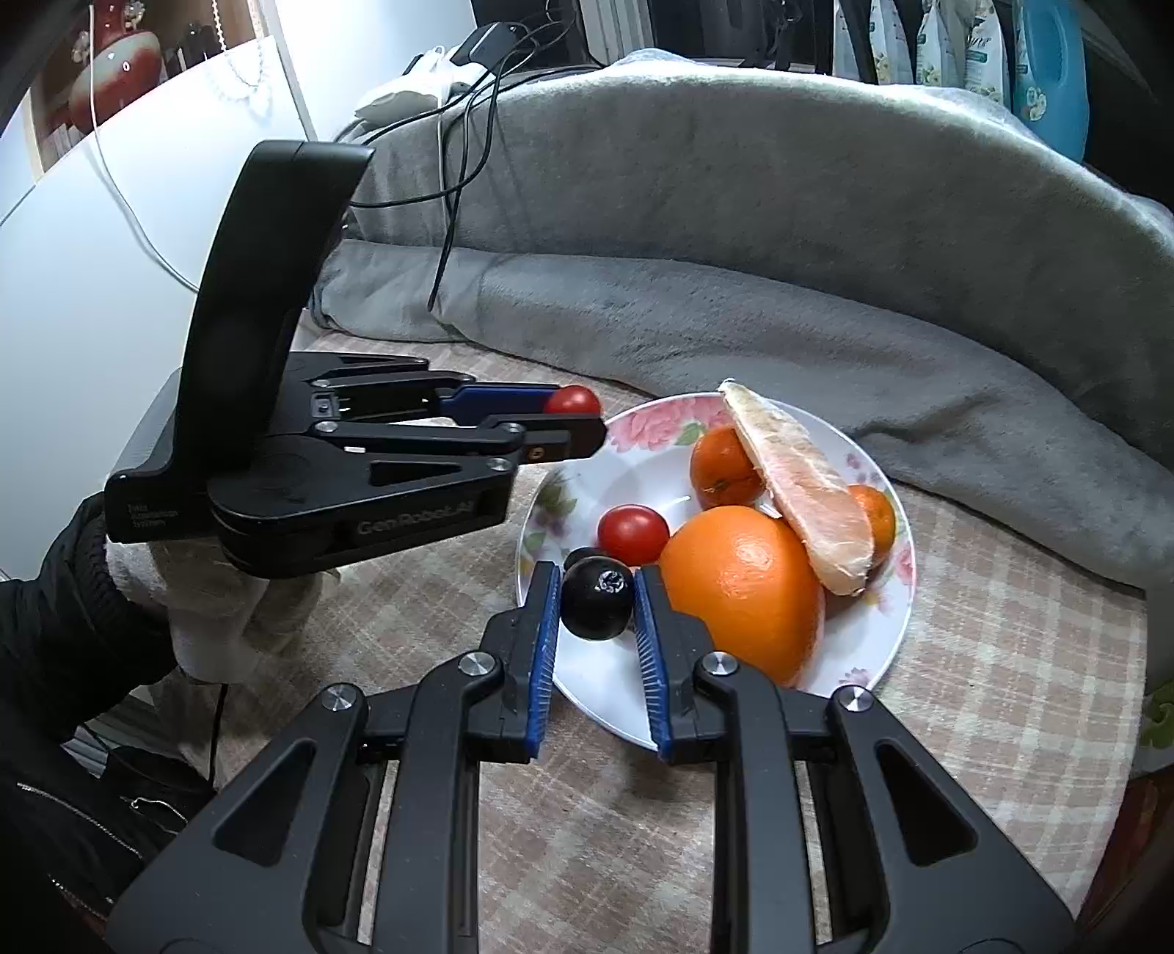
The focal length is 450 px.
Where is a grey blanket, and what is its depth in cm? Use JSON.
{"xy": [907, 203], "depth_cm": 15.7}
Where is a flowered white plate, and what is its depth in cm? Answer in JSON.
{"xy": [642, 465], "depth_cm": 23.6}
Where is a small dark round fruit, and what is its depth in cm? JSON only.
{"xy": [596, 604], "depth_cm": 11.6}
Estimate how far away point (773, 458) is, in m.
0.164
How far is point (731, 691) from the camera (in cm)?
6.8
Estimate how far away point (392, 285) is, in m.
0.397
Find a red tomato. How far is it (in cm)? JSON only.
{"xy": [572, 398], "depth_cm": 18.9}
